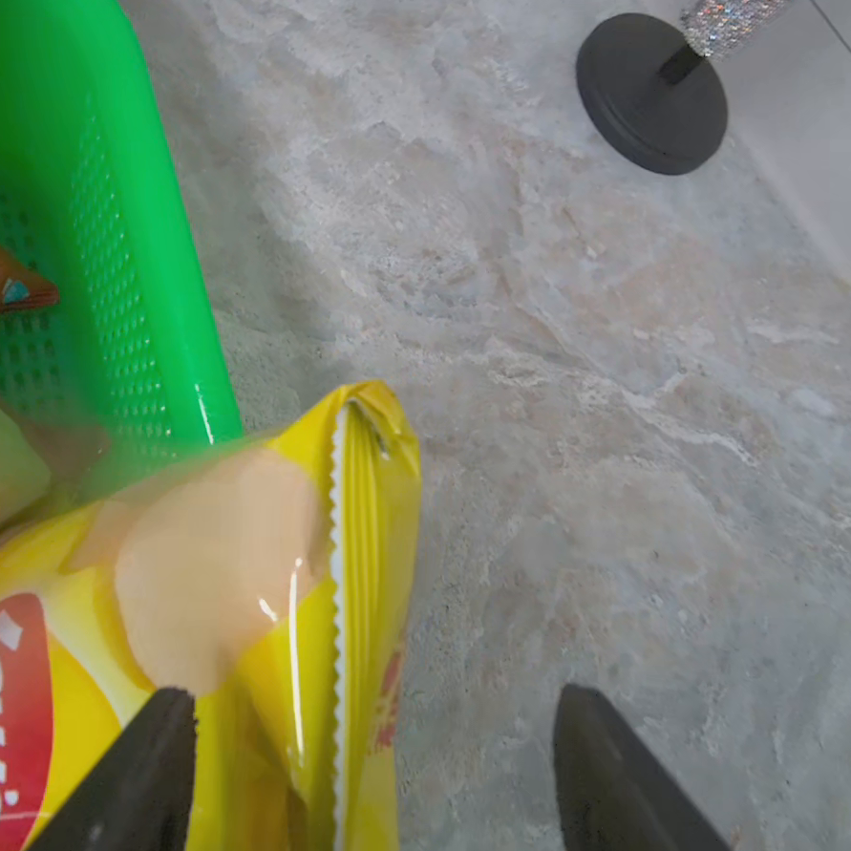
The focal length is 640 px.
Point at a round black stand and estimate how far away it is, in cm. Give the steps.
Pixel: (653, 94)
Edges: (593, 31), (708, 157)
Apparent span = √((708 − 593)² + (157 − 31)²) = 171 px
True span ≈ 11.0 cm
Distance from the camera = focal length × true span ÷ apparent span = 640 × 11.0 ÷ 171 = 41.2 cm
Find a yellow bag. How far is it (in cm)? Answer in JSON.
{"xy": [221, 584], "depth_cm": 10.9}
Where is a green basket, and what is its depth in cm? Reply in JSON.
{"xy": [35, 130], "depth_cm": 25.4}
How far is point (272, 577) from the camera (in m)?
0.105
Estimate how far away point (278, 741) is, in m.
0.099
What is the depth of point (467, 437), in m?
0.322
